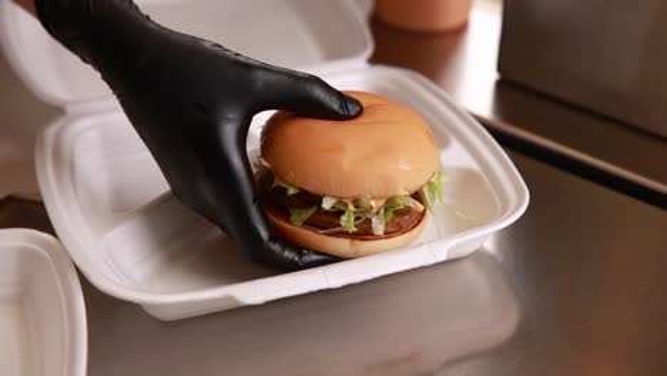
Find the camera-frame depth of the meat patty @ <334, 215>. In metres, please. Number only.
0.728

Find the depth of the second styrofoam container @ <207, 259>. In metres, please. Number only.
0.773

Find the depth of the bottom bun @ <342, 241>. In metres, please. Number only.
0.721

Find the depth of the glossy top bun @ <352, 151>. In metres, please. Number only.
0.723

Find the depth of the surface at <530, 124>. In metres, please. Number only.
0.925

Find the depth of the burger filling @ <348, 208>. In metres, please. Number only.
0.719

